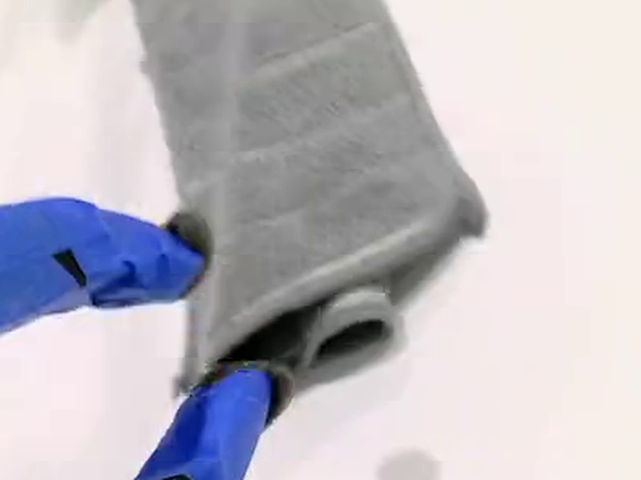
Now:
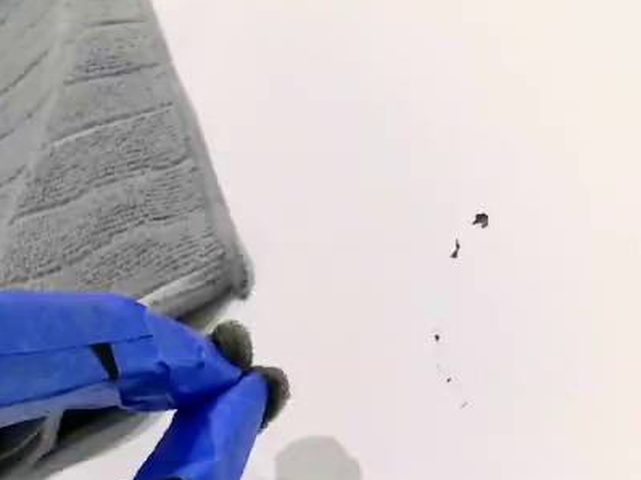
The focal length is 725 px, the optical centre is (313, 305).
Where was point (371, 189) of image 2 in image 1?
[624, 127]
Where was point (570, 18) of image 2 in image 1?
out of view
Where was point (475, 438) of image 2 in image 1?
out of view
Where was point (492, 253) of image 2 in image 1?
out of view
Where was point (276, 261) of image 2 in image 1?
[515, 200]
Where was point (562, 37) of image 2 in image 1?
out of view
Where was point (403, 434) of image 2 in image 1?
out of view
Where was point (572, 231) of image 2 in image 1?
out of view
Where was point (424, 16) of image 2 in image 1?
out of view
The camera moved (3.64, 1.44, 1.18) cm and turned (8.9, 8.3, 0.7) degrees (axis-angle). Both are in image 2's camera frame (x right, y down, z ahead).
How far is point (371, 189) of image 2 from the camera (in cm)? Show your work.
Same point in image 1: (624, 127)
Lens distortion: small
With the camera's turn undone = (624, 127) rotated by (-8.9, -8.3, -0.7) degrees = (499, 246)
Disparity in x = 499 - 371 = 128 px
Pixels from centre = 499 - 313 = 186 px
Depth = (focal length · move right - pixels from centre · move ahead) / disparity = (725 · 3.64 - 186 · 1.18) / 128 = (2639 - 219.48) / 128 = 2419.52 / 128 = 18.9 cm
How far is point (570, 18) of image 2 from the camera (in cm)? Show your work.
Same point in image 1: out of view, so can't triangulate
Depth by eye ≈ 17.8 cm
